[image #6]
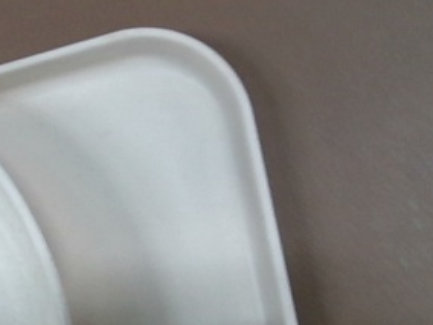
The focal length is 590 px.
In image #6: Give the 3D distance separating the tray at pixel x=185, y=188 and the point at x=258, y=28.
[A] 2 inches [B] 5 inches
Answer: A
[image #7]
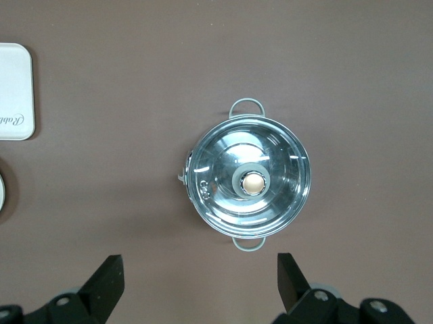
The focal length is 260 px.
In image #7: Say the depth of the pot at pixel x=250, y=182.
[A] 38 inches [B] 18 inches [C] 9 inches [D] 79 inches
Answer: B
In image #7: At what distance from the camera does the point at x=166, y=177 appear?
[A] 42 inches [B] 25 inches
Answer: B
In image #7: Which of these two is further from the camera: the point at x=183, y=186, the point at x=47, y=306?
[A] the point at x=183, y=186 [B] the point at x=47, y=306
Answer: A
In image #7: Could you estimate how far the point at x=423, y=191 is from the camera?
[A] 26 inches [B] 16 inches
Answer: A
